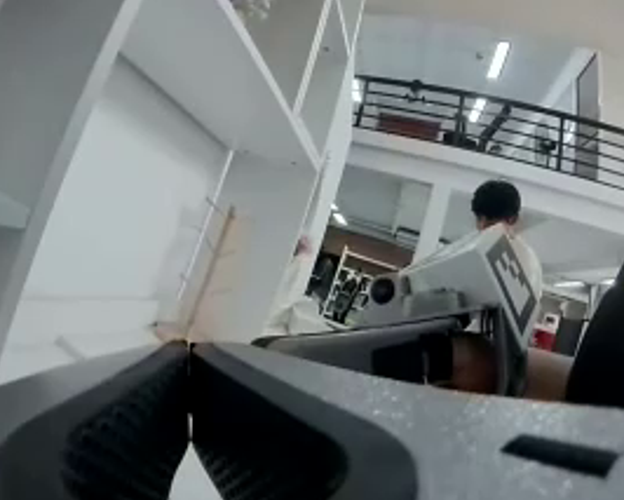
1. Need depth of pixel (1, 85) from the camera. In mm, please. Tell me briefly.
Pixel (1, 85) sits 200 millimetres from the camera.
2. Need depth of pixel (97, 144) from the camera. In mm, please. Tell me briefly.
Pixel (97, 144) sits 469 millimetres from the camera.
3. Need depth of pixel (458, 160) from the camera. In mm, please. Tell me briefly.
Pixel (458, 160) sits 4445 millimetres from the camera.
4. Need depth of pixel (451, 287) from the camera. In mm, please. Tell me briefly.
Pixel (451, 287) sits 225 millimetres from the camera.
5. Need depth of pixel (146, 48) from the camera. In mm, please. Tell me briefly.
Pixel (146, 48) sits 409 millimetres from the camera.
